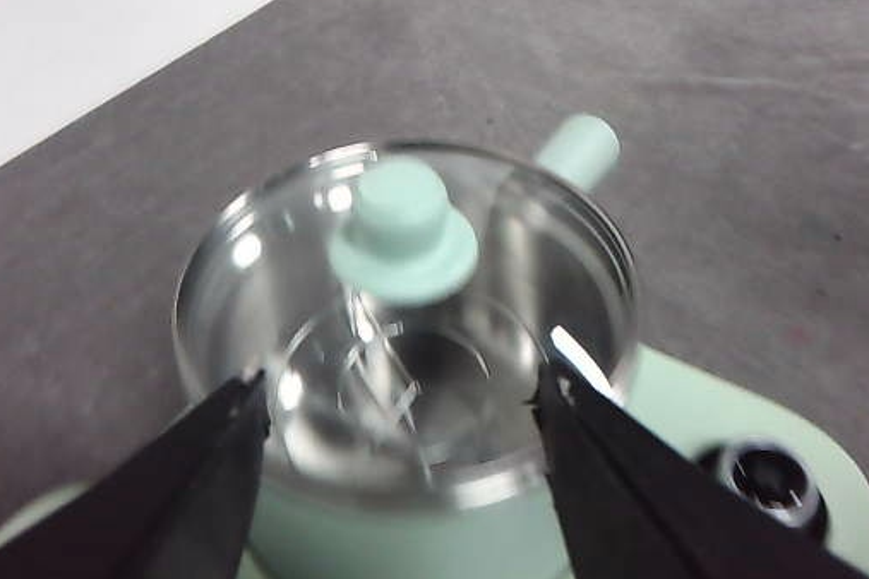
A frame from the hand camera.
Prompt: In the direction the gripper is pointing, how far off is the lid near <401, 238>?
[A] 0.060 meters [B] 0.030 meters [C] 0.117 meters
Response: [C] 0.117 meters

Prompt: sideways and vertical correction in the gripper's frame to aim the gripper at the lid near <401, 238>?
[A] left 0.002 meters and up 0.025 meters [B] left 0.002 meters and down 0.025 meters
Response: [B] left 0.002 meters and down 0.025 meters

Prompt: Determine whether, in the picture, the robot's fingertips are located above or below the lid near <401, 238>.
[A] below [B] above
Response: [A] below

